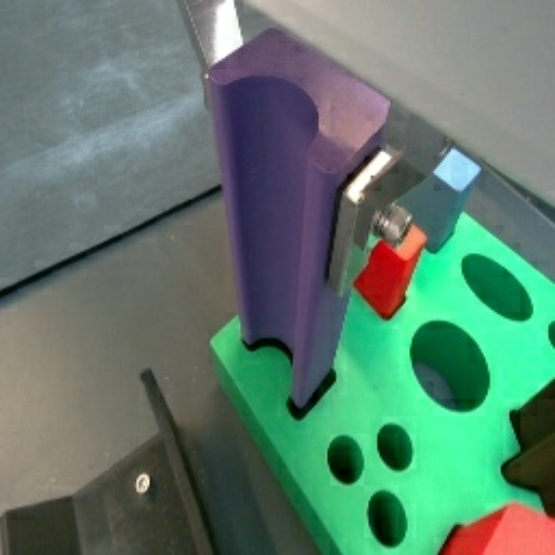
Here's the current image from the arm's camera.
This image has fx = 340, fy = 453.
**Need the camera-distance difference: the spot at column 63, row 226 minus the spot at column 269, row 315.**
The spot at column 63, row 226 is 11 cm farther back.

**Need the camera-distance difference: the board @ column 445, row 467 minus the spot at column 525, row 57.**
The board @ column 445, row 467 is 14 cm farther back.

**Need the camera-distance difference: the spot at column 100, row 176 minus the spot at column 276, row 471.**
The spot at column 100, row 176 is 10 cm farther back.

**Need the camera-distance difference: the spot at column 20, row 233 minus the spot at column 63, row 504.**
The spot at column 20, row 233 is 9 cm farther back.

